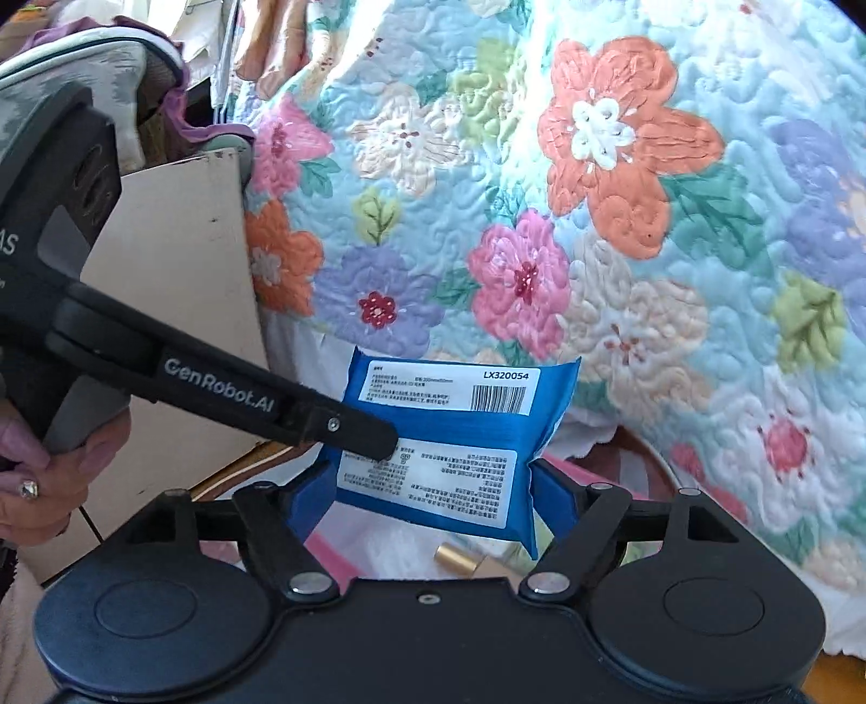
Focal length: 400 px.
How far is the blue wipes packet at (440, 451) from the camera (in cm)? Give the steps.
Real span ≈ 6.1 cm
Opposite edges: (424, 525), (460, 363)
Apparent span = sqrt((460 - 424)^2 + (525 - 363)^2) = 166 px
Distance = focal length * real span / apparent span = 400 * 6.1 / 166 = 14.7 cm
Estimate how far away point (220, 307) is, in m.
0.409
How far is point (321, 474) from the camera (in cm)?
11.8
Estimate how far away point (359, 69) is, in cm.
39.0
